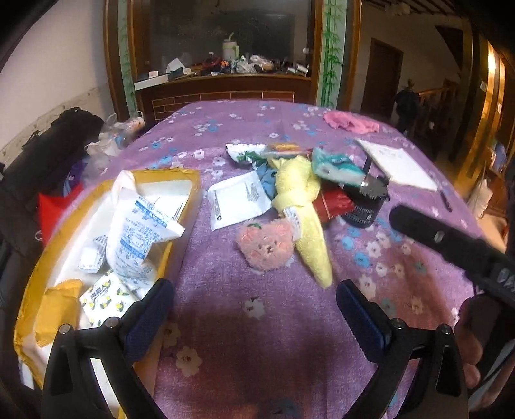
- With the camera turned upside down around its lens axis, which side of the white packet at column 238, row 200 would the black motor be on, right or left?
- left
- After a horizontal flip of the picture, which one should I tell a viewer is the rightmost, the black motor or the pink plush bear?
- the pink plush bear
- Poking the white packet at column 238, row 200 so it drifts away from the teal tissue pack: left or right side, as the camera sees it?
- right
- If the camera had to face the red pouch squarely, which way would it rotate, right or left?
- right
